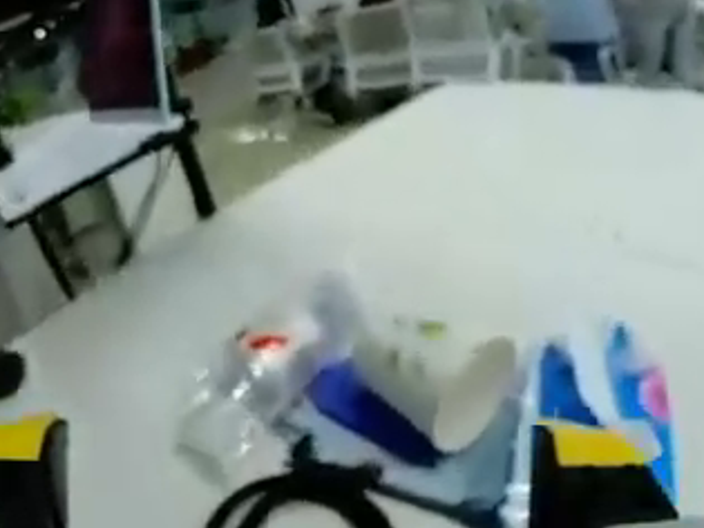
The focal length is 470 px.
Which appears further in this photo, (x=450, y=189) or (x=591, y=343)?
(x=450, y=189)

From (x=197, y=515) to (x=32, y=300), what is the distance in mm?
1729

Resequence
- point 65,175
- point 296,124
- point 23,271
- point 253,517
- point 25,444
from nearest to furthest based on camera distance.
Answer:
point 25,444 < point 253,517 < point 65,175 < point 23,271 < point 296,124

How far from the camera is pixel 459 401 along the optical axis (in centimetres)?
25.0

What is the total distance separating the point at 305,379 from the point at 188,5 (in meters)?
5.319

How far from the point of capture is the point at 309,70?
3.534m

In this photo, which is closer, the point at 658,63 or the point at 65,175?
the point at 65,175

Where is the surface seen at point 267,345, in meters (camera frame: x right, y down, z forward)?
(-0.055, 0.055, 0.310)

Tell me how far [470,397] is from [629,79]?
267.3 centimetres

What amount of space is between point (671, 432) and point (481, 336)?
0.147 m

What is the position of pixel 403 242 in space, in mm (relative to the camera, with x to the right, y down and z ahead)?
(54, -22, 500)

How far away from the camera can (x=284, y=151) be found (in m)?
3.327

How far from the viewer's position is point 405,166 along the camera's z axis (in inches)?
26.78

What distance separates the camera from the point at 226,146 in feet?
12.324

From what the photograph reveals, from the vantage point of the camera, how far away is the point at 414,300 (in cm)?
41.7

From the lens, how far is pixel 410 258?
473 millimetres

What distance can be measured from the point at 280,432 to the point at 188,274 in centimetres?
28.2

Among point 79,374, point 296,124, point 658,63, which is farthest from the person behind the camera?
point 296,124

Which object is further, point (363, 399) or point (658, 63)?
point (658, 63)

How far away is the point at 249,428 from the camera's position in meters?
0.320

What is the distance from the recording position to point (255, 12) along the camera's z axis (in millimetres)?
4587

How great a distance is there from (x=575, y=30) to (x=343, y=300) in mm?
2439

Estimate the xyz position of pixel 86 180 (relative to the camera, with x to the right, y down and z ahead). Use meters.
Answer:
(-0.314, -0.096, 0.495)
